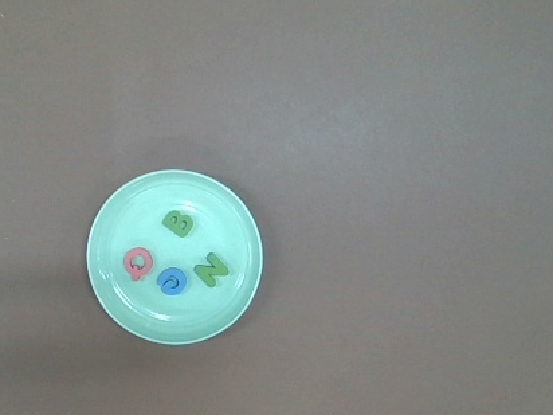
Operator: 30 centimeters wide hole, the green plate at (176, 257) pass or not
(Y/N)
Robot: Y
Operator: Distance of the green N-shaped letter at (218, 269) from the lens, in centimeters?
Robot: About 60.6 centimeters.
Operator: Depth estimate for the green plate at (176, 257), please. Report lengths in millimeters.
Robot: Looks like 607 millimeters.
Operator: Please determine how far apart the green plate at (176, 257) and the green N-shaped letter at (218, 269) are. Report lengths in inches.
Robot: roughly 2.0 inches
